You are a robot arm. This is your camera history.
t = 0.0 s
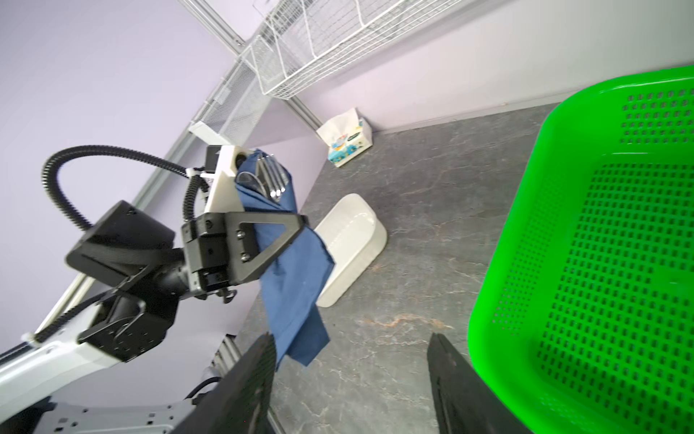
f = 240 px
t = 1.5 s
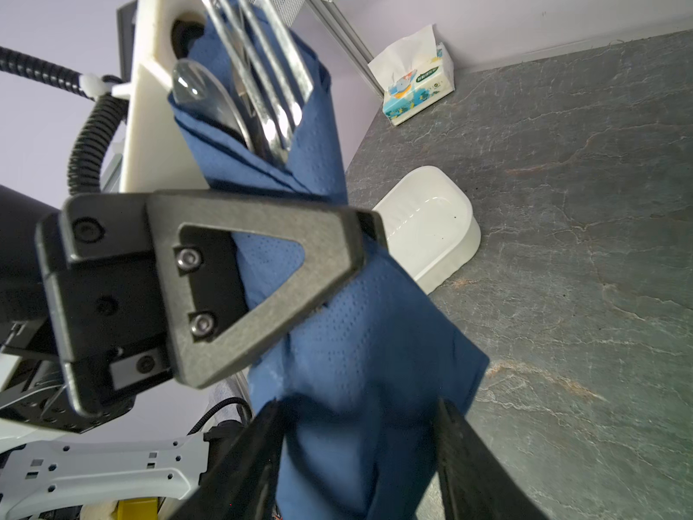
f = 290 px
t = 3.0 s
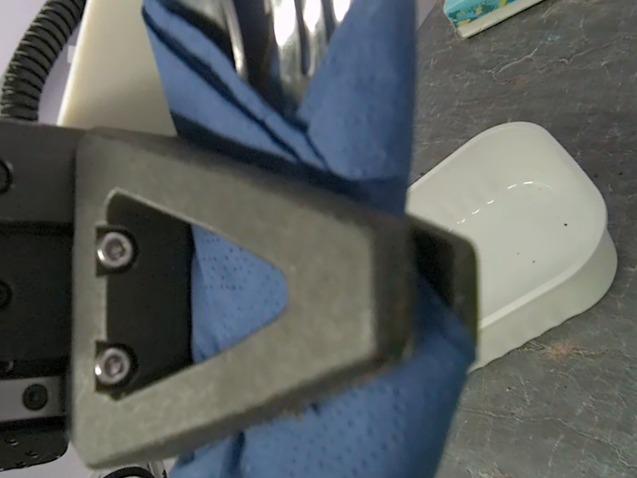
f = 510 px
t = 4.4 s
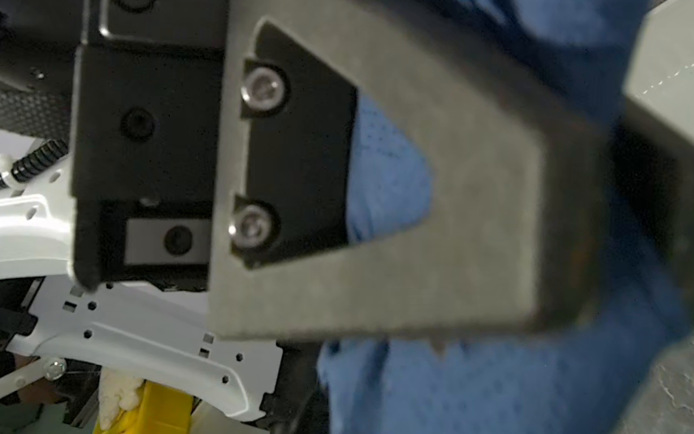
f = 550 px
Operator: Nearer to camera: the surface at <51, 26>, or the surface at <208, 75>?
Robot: The surface at <208, 75>.
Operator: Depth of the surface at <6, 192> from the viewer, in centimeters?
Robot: Roughly 30.5 centimetres from the viewpoint.
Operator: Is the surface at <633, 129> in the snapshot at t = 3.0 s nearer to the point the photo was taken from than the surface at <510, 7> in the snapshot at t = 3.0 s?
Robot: yes
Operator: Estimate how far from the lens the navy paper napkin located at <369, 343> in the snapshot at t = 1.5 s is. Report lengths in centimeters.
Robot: It's 7.9 centimetres away.
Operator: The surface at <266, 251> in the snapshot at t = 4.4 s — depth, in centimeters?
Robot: Roughly 9.1 centimetres.
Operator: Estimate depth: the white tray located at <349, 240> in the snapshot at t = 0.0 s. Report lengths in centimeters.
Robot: Looks like 60.7 centimetres.
